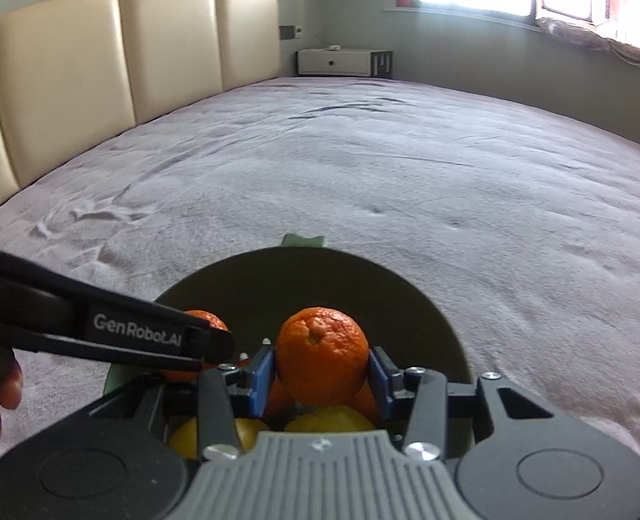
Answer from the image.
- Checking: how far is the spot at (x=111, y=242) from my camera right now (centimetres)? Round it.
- 40 centimetres.
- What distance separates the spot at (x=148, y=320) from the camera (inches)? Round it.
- 3 inches.
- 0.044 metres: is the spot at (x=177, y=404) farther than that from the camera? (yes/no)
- Yes.
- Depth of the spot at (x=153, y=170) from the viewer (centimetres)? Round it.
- 60 centimetres.
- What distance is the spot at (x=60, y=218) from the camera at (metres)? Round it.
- 0.48 metres.
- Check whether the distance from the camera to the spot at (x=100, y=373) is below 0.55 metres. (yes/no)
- Yes.
